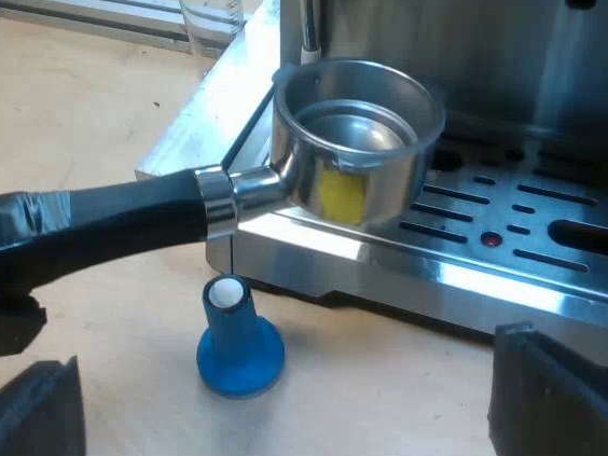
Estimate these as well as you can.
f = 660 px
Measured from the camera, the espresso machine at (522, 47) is 37.0 centimeters away.
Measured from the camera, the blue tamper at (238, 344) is 34.6 centimeters away.
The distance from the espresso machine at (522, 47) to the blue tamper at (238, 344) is 22.7 centimeters.
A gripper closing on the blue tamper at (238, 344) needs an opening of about 4.6 centimeters.
